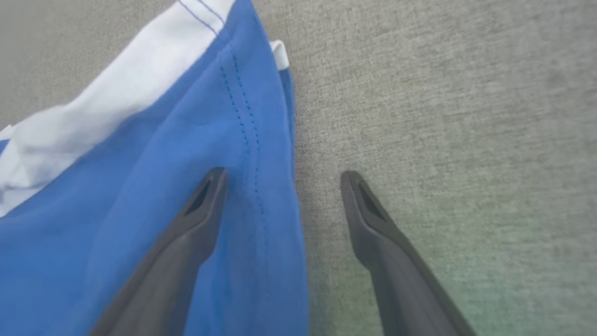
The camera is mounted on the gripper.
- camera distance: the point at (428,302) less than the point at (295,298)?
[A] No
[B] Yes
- [B]
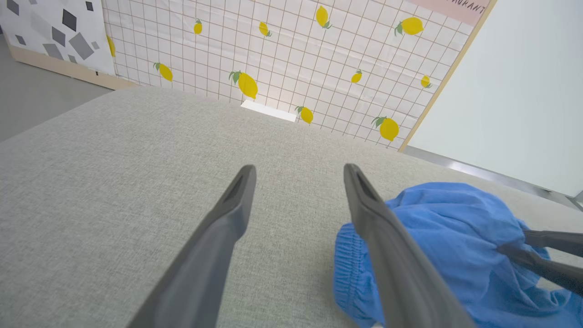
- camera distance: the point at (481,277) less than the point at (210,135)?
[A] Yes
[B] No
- [A]
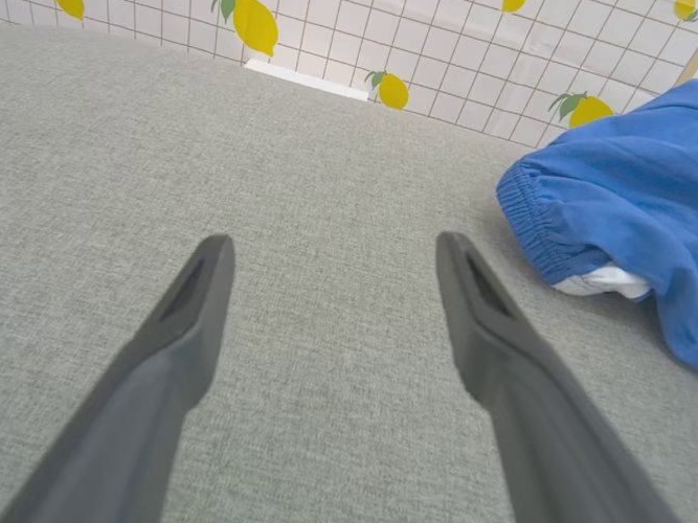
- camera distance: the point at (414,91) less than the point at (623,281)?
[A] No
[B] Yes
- [A]
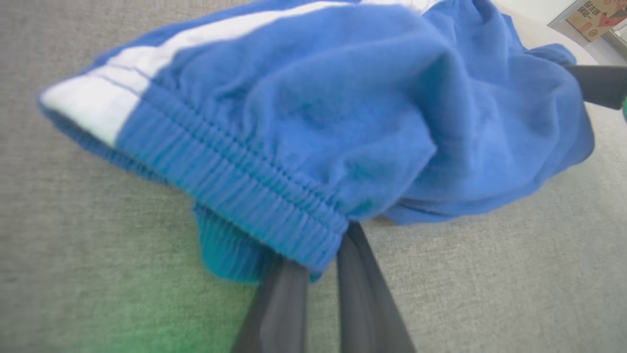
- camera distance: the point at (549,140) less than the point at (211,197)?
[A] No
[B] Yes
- [A]
